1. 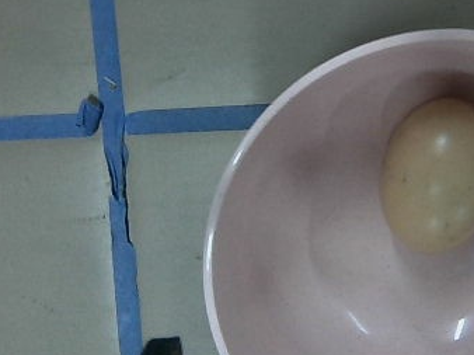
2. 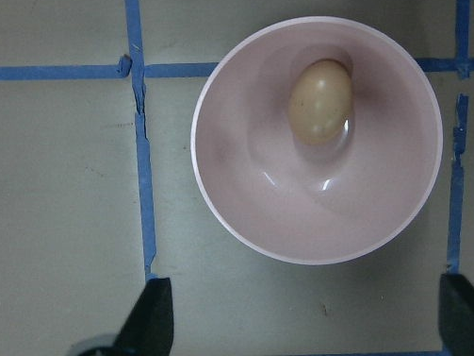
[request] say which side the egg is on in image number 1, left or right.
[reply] right
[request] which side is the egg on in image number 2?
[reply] right
